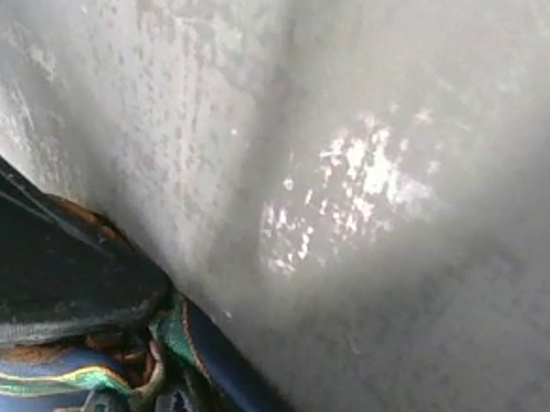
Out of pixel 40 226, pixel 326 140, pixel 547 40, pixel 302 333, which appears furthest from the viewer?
pixel 40 226

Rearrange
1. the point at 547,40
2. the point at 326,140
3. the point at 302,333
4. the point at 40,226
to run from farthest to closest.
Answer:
the point at 40,226 → the point at 302,333 → the point at 326,140 → the point at 547,40

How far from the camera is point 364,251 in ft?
0.302

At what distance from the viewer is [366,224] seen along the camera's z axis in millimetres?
90

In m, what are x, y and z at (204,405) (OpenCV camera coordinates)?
(-0.012, 0.035, 0.125)

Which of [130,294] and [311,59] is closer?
[311,59]

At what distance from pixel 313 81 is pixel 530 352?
3.7 centimetres

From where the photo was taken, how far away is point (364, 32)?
7.7 cm

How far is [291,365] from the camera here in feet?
0.390

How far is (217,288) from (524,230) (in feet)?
0.205

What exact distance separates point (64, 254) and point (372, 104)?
2.79 inches

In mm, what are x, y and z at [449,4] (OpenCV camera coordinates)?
(15, -17, 69)

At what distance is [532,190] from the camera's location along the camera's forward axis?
0.071 m

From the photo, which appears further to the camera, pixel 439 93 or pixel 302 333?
pixel 302 333

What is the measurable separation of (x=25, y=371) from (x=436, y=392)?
0.073 m

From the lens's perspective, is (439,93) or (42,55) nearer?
(439,93)

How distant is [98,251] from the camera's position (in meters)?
0.133

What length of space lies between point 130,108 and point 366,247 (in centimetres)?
4.8

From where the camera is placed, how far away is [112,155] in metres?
0.132

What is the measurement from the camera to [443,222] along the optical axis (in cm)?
8.1

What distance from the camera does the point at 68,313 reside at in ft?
0.400

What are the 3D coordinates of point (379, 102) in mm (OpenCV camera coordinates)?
(10, -10, 80)

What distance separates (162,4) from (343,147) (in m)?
0.033
